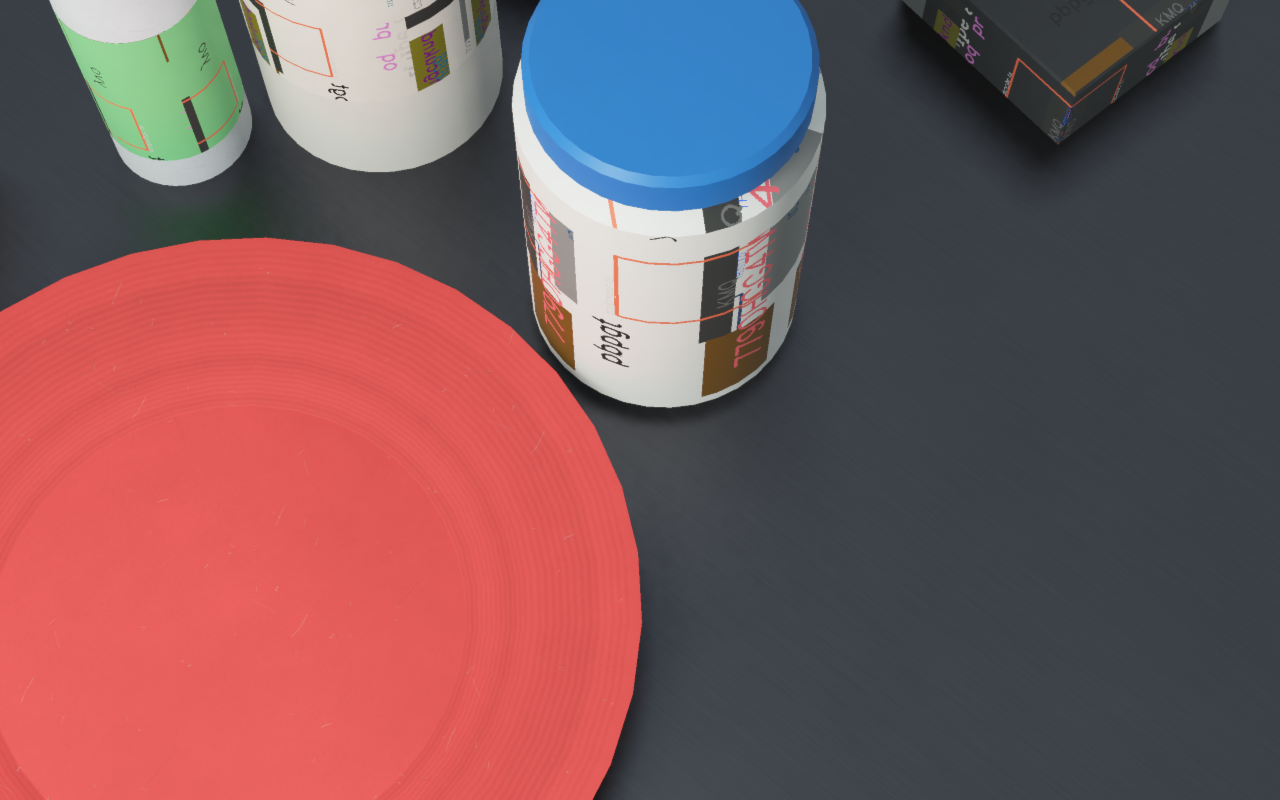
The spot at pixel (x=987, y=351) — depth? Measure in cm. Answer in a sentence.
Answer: It's 58.9 cm away.
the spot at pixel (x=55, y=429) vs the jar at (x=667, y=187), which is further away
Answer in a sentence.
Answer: The farther one is the spot at pixel (x=55, y=429).
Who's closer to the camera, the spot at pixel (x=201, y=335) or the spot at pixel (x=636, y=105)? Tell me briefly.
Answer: The spot at pixel (x=636, y=105).
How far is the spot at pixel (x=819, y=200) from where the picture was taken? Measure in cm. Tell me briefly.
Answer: Roughly 61.0 cm from the viewpoint.
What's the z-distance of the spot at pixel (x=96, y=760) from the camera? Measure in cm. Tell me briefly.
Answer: Depth: 53.2 cm.
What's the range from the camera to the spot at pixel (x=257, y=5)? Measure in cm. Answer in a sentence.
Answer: I'd estimate 55.1 cm.
